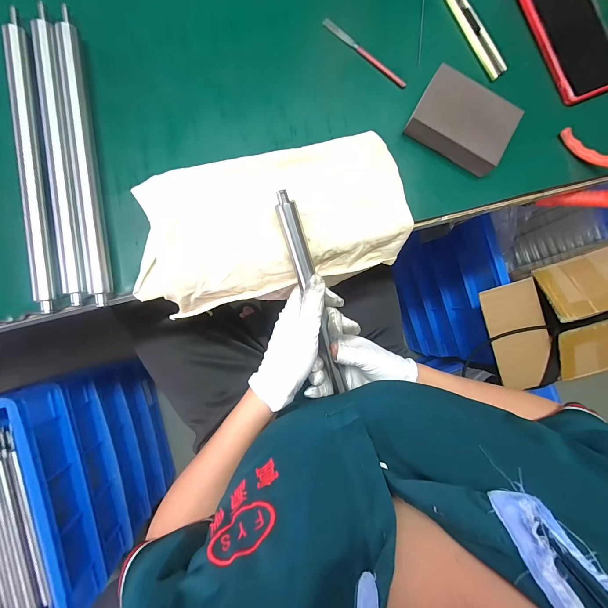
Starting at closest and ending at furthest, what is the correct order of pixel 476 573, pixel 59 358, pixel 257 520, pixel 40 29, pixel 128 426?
pixel 476 573, pixel 257 520, pixel 40 29, pixel 128 426, pixel 59 358

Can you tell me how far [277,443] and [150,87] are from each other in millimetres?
351

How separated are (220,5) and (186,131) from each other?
140 mm

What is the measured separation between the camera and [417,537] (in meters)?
0.17

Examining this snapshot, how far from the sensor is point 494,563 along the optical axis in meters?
0.15

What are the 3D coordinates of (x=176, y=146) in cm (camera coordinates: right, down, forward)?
(-12.3, -15.3, 29.3)

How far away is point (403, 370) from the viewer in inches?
13.84

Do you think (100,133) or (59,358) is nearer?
(100,133)

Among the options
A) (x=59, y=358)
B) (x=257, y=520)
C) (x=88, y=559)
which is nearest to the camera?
(x=257, y=520)

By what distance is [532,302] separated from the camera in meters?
0.52

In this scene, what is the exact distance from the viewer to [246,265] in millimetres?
290

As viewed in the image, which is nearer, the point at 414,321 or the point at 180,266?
the point at 180,266

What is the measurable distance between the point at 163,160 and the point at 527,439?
380 millimetres

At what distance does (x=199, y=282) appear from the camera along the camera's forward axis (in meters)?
0.28

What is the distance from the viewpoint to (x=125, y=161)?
0.29 meters

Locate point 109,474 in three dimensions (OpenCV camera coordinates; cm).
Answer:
(-42.2, 37.0, 65.8)

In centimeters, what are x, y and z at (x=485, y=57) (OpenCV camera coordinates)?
(19.1, -26.0, 32.0)

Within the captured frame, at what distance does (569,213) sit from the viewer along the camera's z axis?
589 mm

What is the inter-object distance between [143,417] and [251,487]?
2.538 ft

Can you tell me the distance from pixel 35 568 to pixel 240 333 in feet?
1.58

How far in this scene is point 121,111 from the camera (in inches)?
11.42

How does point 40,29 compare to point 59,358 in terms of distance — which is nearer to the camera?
point 40,29

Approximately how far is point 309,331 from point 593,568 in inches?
8.64
